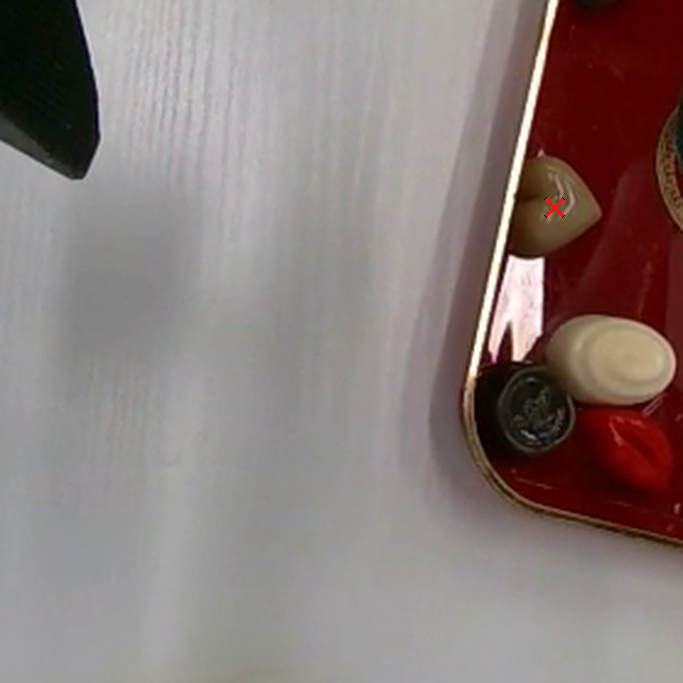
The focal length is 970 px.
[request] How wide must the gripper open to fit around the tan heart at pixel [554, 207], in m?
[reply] 0.024 metres
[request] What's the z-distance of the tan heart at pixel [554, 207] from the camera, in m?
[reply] 0.277 metres
